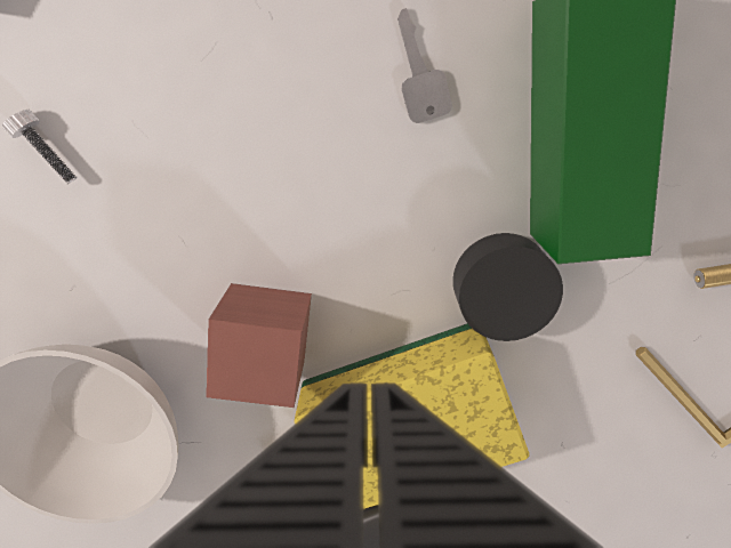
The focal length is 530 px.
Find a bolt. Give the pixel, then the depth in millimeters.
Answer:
(27, 130), 245 millimeters

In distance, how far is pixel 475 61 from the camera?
0.241 metres

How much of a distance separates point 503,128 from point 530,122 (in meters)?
0.013

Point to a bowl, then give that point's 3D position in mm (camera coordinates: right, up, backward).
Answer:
[83, 434], at (-167, -95, -315)

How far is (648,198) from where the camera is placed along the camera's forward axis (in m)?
0.218

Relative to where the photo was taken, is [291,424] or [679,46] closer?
[679,46]

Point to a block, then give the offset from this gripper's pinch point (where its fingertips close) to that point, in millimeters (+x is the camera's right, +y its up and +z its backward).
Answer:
(257, 345), offset (-51, -5, -126)

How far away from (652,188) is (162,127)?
219 mm

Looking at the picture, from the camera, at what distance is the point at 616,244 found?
8.87 inches

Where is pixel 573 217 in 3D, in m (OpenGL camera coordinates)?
(0.086, 0.023, -0.221)

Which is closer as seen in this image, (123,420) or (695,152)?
(695,152)

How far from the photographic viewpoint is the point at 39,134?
25.5 centimetres

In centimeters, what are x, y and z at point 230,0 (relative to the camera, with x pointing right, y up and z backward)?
(-5.9, 12.0, -23.3)

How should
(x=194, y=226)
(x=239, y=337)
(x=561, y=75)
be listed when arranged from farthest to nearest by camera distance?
(x=194, y=226) > (x=239, y=337) > (x=561, y=75)

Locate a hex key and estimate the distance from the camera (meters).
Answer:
(683,397), 0.300 meters

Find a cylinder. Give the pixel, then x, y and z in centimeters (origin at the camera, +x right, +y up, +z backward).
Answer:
(507, 287), at (6.9, -0.6, -25.8)

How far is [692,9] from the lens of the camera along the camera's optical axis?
0.763ft

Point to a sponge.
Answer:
[442, 385]

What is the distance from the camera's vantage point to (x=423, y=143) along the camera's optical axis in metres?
0.255

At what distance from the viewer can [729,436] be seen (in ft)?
1.017

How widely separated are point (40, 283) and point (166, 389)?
0.088 m

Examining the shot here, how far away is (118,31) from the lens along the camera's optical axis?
0.781 ft

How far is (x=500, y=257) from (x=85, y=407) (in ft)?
0.814
